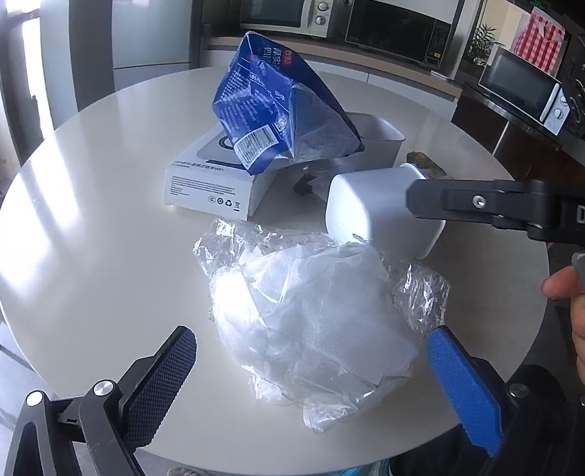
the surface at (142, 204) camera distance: 222 millimeters
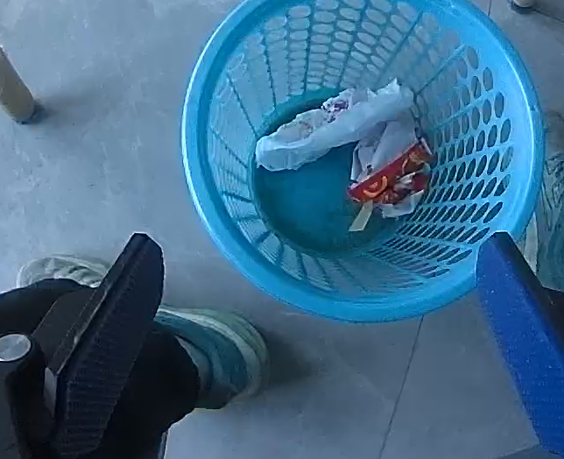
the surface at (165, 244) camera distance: 618 millimeters
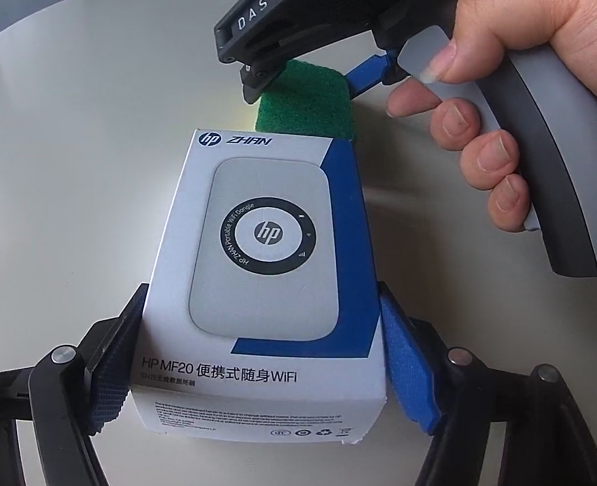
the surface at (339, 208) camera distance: 129 millimeters
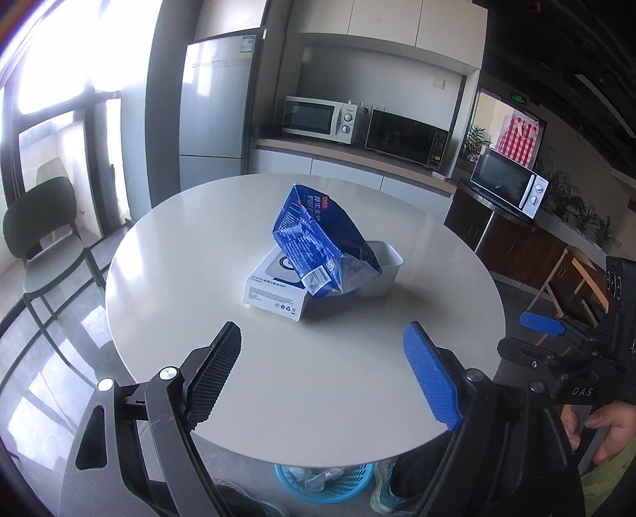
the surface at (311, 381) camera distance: 221 millimeters
